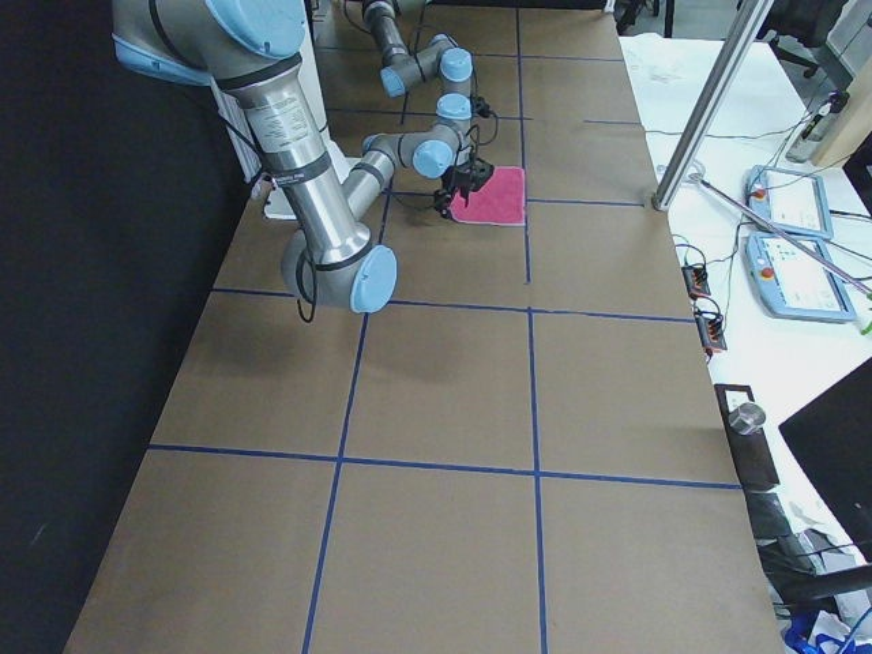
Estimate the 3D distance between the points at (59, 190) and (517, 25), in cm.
185.5
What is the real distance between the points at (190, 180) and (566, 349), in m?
1.037
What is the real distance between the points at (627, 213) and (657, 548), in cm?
89.8
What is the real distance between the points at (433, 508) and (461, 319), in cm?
45.1
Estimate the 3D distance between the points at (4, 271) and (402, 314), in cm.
73.9
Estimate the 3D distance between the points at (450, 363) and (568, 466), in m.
0.337
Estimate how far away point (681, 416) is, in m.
1.075
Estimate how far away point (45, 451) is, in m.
0.880
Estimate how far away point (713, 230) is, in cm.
153.0
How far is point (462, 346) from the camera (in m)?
1.172
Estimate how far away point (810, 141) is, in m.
1.673
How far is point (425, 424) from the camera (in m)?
1.062
